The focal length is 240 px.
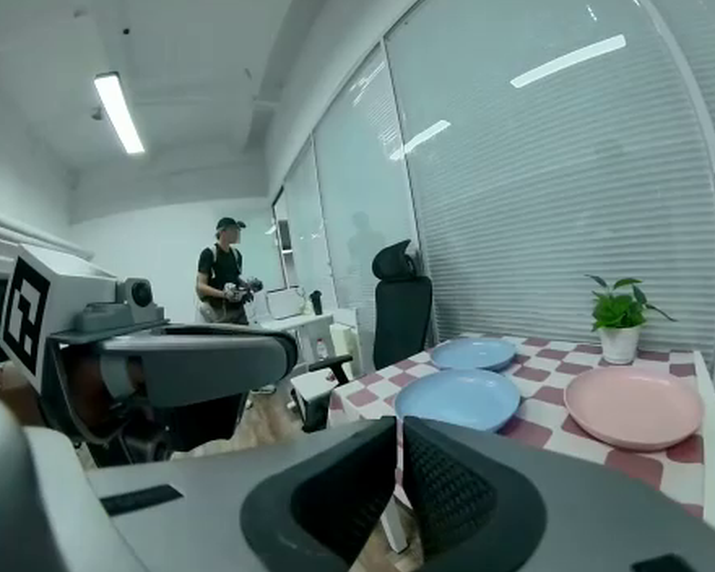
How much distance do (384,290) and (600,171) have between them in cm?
106.0

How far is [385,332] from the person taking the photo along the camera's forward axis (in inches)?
48.44

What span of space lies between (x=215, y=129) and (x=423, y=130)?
3.444 m

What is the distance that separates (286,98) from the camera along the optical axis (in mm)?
2529

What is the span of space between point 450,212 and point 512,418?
2.748 ft

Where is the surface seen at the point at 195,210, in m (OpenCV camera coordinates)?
(-2.448, -1.130, 3.385)

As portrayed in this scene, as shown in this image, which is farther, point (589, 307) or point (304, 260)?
point (304, 260)

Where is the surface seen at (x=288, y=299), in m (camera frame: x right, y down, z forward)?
(-0.655, 0.128, 2.314)

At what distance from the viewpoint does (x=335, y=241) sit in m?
1.962

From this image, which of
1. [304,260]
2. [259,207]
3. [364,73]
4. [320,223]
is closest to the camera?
[364,73]

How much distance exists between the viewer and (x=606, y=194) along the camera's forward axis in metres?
0.448

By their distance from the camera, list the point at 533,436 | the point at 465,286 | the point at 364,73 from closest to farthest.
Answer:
the point at 533,436 → the point at 465,286 → the point at 364,73

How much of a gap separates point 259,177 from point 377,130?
3.125 meters

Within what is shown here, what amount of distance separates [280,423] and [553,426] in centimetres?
204.2

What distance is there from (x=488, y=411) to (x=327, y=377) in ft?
4.232

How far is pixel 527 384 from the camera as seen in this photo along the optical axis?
0.446 m

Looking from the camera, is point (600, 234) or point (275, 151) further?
point (275, 151)

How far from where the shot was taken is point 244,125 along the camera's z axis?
10.241 feet

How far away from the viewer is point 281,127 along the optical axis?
9.136 feet

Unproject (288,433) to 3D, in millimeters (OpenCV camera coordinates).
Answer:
(-554, 1105, 1691)

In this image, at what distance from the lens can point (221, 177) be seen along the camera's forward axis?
3528mm

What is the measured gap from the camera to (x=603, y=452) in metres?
0.196

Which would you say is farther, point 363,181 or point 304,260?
point 304,260
